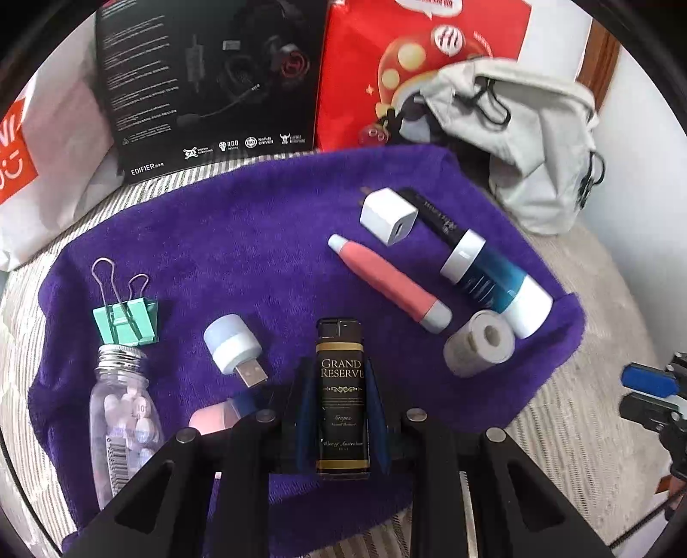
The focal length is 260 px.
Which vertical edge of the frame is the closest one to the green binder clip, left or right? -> left
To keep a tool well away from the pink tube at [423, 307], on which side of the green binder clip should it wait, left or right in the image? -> left
